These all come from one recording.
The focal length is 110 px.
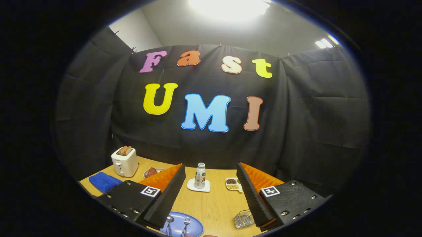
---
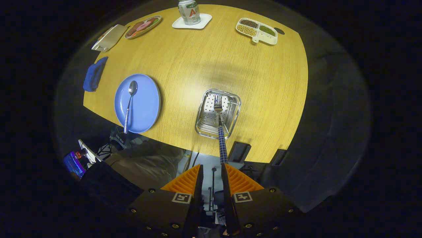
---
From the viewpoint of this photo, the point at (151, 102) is 11.4 inches away.
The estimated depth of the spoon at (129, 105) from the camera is 11.0 inches.
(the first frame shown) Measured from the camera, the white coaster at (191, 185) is 20.4 inches away.
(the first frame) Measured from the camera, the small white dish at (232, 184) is 22.0 inches away.
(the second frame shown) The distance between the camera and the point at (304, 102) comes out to 11.3 inches.
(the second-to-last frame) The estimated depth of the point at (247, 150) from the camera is 32.3 inches.
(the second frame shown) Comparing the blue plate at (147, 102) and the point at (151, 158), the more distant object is the point at (151, 158).
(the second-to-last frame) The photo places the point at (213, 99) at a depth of 31.2 inches.
